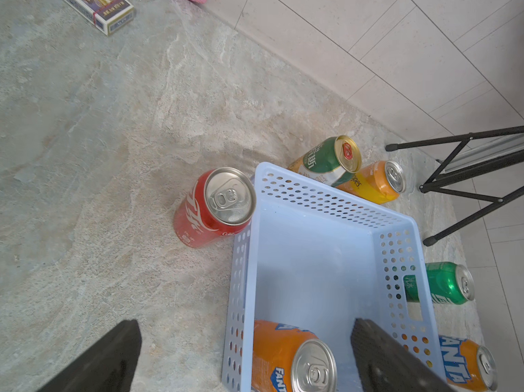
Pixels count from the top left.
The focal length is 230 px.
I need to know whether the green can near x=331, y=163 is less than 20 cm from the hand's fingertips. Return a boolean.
False
